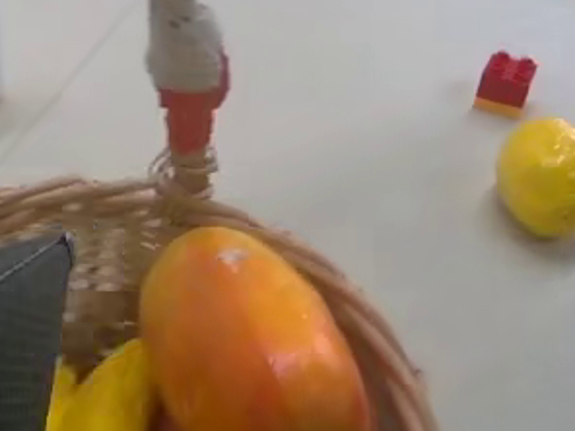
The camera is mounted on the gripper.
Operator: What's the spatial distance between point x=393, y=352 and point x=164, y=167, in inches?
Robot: 4.1
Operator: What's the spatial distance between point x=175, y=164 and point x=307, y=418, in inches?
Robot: 4.5
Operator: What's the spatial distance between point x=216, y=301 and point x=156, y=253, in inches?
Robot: 3.3
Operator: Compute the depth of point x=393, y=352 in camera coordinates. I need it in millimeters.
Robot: 240
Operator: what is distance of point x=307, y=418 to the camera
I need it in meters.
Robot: 0.196
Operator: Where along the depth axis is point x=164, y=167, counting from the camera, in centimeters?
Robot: 27.8
